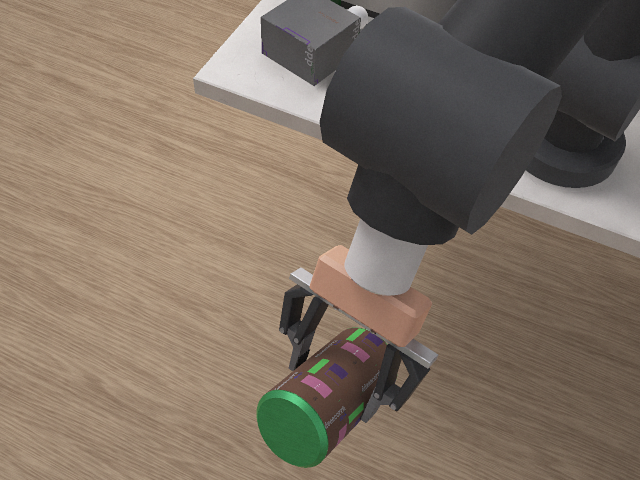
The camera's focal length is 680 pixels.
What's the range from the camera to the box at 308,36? 0.869 m.
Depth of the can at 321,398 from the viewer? 0.510 m.
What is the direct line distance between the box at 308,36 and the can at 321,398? 0.521 m.
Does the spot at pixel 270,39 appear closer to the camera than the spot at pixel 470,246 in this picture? Yep.
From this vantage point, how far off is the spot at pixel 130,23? 2.084 m.
